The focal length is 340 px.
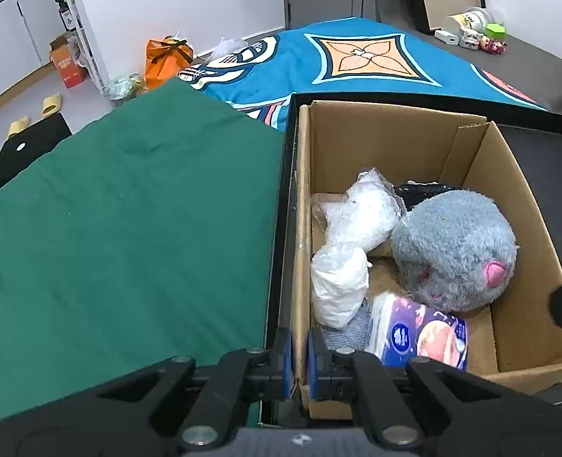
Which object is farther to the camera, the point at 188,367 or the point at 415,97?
the point at 415,97

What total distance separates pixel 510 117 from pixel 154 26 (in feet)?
4.220

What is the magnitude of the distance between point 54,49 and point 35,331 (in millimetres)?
1802

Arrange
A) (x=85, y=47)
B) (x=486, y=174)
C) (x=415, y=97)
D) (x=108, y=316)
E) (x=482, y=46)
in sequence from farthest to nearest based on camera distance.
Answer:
(x=85, y=47) > (x=482, y=46) > (x=415, y=97) > (x=108, y=316) > (x=486, y=174)

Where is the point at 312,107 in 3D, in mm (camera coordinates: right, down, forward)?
(22, -86, 232)

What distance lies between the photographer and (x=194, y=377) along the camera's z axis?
3.43 inches

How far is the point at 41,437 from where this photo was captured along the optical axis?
0.047 m

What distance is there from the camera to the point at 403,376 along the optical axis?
0.280ft

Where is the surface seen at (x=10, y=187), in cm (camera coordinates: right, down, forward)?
(-39.6, -6.8, 38.2)

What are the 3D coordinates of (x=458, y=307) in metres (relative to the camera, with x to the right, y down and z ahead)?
(0.107, 0.047, 0.183)

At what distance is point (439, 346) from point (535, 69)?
721 mm

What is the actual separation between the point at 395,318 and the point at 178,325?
161 mm

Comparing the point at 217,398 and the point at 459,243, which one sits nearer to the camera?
the point at 217,398

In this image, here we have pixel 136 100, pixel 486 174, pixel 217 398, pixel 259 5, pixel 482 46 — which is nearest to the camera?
pixel 217 398

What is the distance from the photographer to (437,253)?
0.599ft

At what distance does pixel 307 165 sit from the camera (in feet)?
0.641

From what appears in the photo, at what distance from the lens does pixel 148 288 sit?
27.0 centimetres

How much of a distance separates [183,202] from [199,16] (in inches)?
49.12

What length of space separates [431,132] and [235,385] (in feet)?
0.759

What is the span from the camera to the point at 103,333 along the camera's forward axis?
24.7 cm

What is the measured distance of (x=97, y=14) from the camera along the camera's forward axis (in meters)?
0.949

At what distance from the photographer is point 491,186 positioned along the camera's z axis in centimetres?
21.9

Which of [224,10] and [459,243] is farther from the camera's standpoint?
[224,10]
